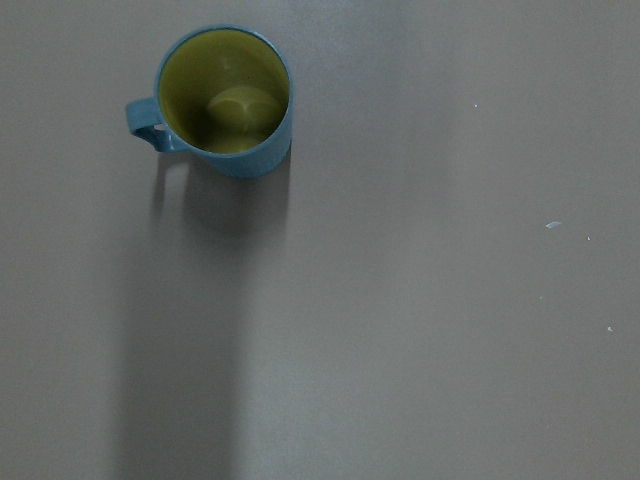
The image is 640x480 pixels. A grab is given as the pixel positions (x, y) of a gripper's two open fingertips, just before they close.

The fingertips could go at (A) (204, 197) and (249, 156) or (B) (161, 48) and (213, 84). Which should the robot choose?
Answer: B

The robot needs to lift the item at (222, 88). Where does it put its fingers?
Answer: [[165, 163], [207, 118]]

